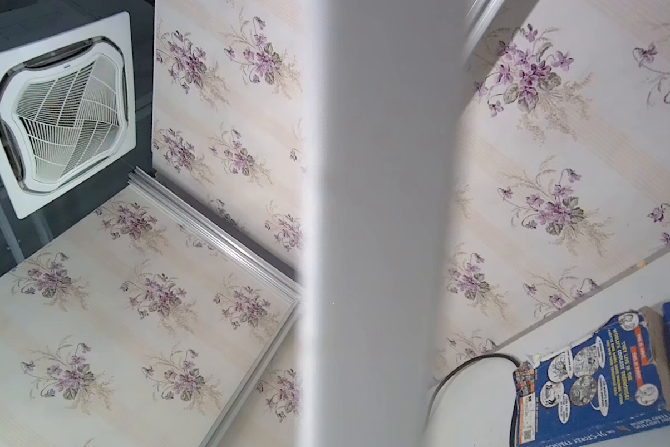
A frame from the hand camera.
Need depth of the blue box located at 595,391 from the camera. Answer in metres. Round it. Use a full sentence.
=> Measured from the camera, the blue box located at 595,391 is 0.45 m away.
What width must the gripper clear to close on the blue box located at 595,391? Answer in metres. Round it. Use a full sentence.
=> A grasp on the blue box located at 595,391 requires a jaw opening of about 0.12 m.
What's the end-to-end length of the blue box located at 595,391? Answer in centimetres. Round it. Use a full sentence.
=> Taking its longest dimension, the blue box located at 595,391 measures about 19 cm.
